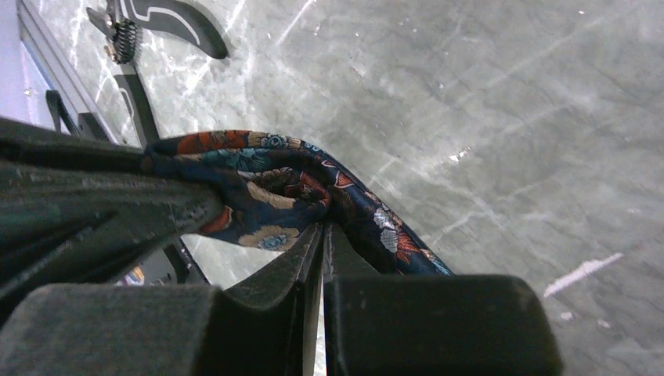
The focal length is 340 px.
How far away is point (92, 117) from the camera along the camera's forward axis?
326 millimetres

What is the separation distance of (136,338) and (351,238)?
0.107 m

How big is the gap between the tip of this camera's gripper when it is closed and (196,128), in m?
0.120

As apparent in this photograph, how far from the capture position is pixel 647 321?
0.298 ft

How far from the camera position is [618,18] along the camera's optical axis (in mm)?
80

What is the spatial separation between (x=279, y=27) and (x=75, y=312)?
0.467 feet

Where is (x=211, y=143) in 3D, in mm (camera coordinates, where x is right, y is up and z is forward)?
(-47, 16, 125)

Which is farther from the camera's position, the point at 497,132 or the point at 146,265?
the point at 146,265

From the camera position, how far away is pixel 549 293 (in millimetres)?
105

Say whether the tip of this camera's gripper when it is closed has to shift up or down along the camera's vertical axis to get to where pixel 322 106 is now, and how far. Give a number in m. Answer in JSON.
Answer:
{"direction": "up", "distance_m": 0.052}

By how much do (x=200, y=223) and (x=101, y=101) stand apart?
26.5 cm

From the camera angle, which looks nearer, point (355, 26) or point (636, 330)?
point (636, 330)

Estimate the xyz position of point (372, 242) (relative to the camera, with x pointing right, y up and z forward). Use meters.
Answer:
(0.013, -0.021, 0.130)

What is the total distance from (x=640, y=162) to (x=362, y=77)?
8.7 centimetres

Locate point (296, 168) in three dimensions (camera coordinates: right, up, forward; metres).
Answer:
(-0.017, 0.007, 0.140)

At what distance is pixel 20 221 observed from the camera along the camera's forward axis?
3.58 inches

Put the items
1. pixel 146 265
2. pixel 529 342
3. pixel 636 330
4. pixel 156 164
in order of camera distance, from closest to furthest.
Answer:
pixel 529 342
pixel 636 330
pixel 156 164
pixel 146 265

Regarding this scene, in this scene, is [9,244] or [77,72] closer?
[9,244]

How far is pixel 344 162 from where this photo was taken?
144 mm

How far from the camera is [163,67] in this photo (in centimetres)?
22.2

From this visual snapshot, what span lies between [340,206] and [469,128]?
0.057 metres

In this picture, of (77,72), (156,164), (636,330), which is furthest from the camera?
(77,72)

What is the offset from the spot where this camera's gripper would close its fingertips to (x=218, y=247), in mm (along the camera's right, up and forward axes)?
(-77, -23, 86)

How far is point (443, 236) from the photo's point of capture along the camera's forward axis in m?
0.123

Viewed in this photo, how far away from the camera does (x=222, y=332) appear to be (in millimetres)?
36

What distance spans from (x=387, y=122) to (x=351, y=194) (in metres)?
0.031

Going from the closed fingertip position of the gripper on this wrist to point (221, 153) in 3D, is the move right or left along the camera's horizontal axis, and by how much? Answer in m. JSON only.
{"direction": "left", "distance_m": 0.038}
